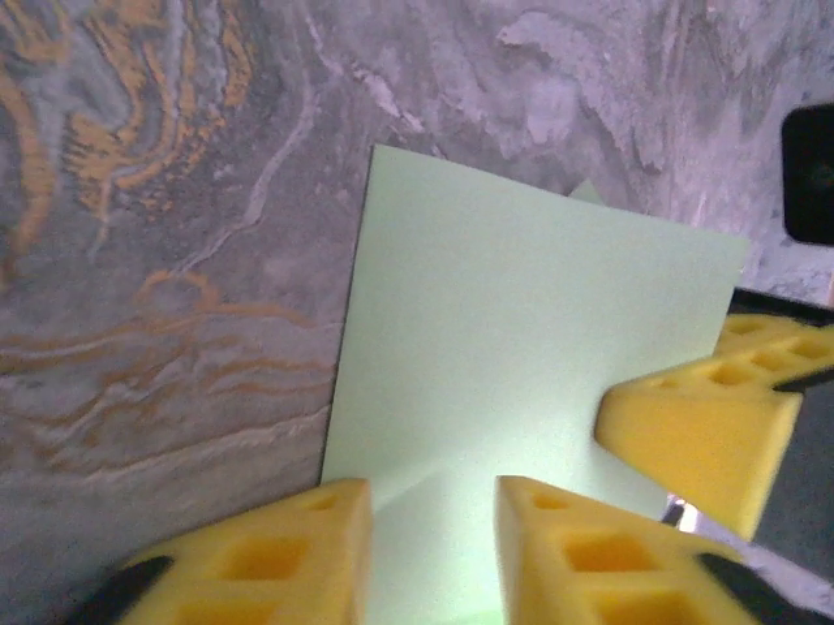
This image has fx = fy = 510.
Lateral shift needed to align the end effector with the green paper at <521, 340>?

0.8 inches right

